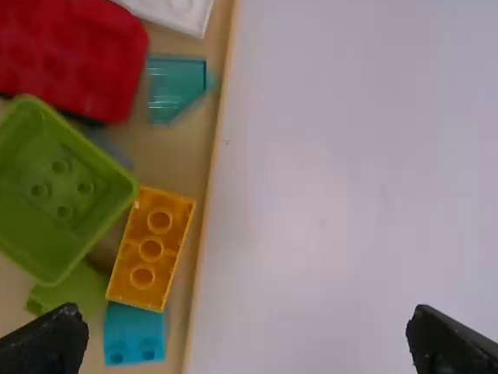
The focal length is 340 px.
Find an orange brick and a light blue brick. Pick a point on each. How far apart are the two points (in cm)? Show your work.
Orange brick: at (151, 248), depth ≈ 18.3 cm
Light blue brick: at (135, 335), depth ≈ 18.2 cm
Offset in the image plane ≈ 4.8 cm
Depth offset = 18.3 - 18.2 = 0.1 cm
Straight-line distance = √(offset in the image plane² + depth offset²) = √(4.8² + 0.1²) = 4.8 cm
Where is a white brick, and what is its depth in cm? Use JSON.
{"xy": [177, 6], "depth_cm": 18.0}
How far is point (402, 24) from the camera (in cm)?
21.2
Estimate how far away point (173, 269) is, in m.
0.18
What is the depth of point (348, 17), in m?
0.21
